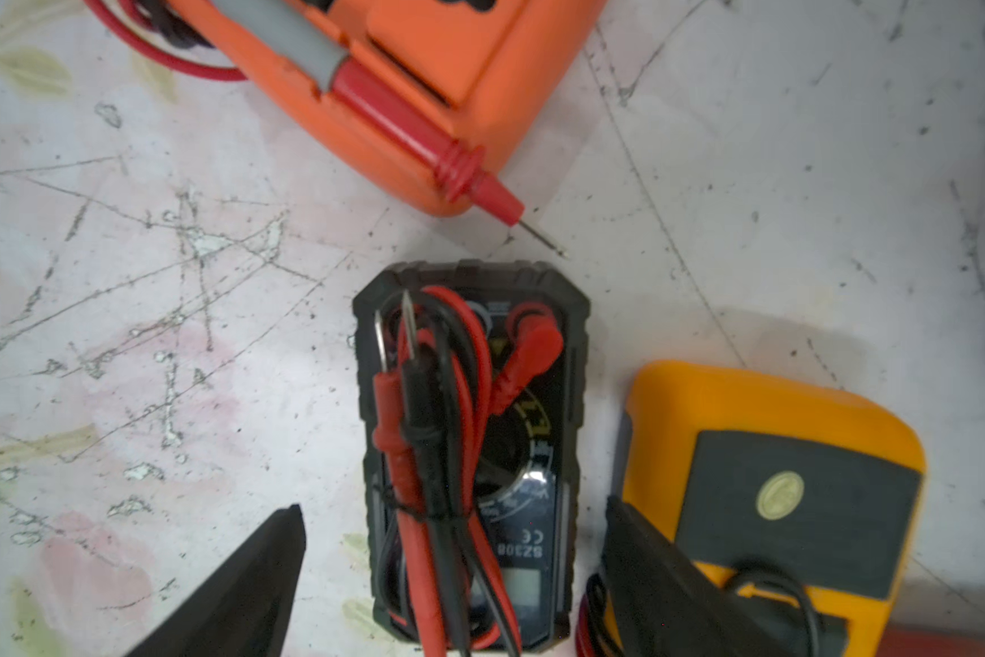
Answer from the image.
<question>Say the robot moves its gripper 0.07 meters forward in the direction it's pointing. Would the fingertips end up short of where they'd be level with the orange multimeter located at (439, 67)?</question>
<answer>nope</answer>
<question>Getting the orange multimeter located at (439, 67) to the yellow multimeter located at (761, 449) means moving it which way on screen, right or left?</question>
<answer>right</answer>
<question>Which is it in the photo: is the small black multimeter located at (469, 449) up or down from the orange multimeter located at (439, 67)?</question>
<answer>down</answer>
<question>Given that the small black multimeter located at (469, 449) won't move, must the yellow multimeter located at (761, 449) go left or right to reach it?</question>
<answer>left</answer>
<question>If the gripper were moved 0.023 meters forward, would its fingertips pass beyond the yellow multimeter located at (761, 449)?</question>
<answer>yep</answer>
